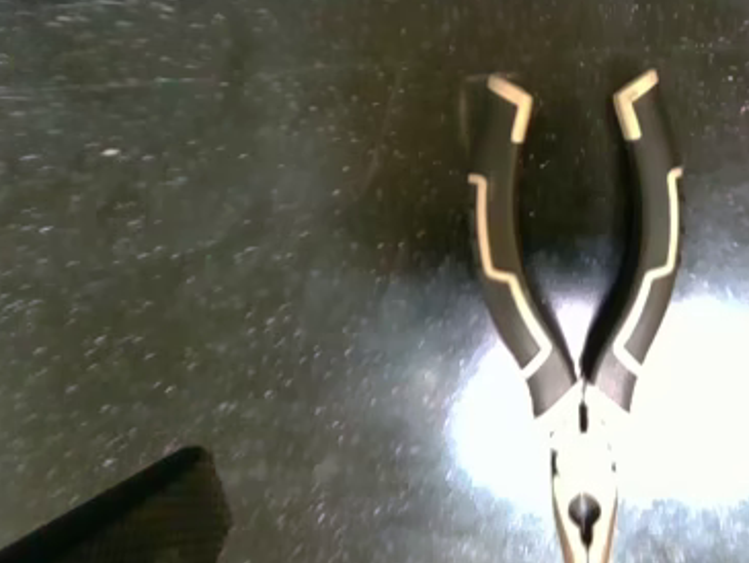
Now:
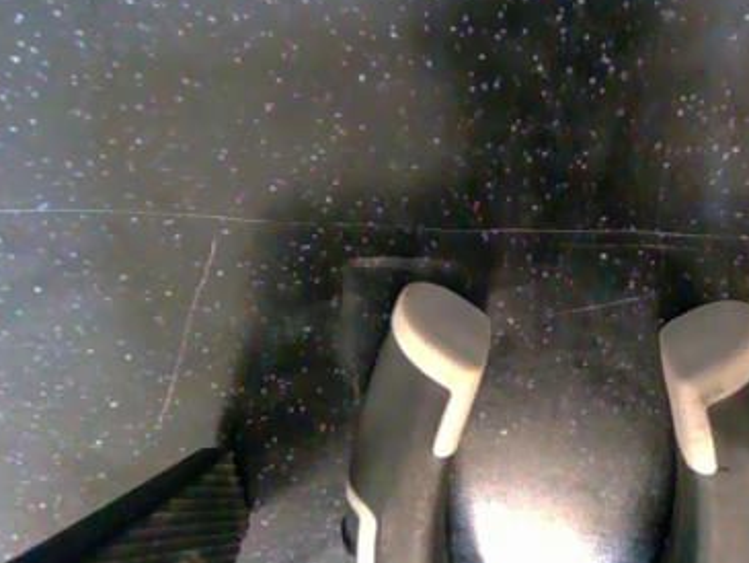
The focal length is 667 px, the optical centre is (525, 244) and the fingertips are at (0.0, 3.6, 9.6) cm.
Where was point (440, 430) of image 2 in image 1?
[514, 127]
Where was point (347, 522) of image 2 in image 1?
[470, 195]
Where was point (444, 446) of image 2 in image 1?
[517, 136]
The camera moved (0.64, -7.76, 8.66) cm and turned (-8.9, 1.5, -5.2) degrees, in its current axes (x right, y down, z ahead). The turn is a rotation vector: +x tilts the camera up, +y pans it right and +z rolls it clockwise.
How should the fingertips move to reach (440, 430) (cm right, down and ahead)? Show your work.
Same point in image 1: (514, 127)
Lens distortion: small
Without the rotation = (514, 127) rotated by (8.9, -1.5, 5.2) degrees = (512, 15)
Shift in y = 15 - 430 = -415 px
Pixels from centre = 15 - 244 = -229 px
Depth = (focal length · move down - pixels from centre · move ahead) / shift = (667 · (-7.76) - (-229) · 8.66) / (-415) = (-5175.92 - (-1983.14)) / (-415) = -3192.78 / (-415) = 7.7 cm
Right of the camera = (x - centre x) · depth / focal length = (440 - 525) · 7.7 / 667 = -1.0 cm
Down from the camera = (y - centre y) · depth / focal length = (430 - 244) · 7.7 / 667 = 2.1 cm
Offset = (right, down, depth) - fingertips = (-1.0, 2.1, 7.7) - (0.0, 3.6, 9.6) = (-1.0, -1.5, -1.9) cm
Between the fingers? no
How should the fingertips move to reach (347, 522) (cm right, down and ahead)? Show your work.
Same point in image 1: (470, 195)
Lens distortion: small
Without the rotation = (470, 195) rotated by (8.9, -1.5, 5.2) degrees = (460, 83)
Shift in y = 83 - 522 = -439 px
Pixels from centre = 83 - 244 = -161 px
Depth = (focal length · move down - pixels from centre · move ahead) / shift = (667 · (-7.76) - (-161) · 8.66) / (-439) = (-5175.92 - (-1394.26)) / (-439) = -3781.66 / (-439) = 8.6 cm
Right of the camera = (x - centre x) · depth / focal length = (347 - 525) · 8.6 / 667 = -2.3 cm
Down from the camera = (y - centre y) · depth / focal length = (522 - 244) · 8.6 / 667 = 3.6 cm
Offset = (right, down, depth) - fingertips = (-2.3, 3.6, 8.6) - (0.0, 3.6, 9.6) = (-2.3, 0.0, -1.0) cm
Between the fingers? maybe
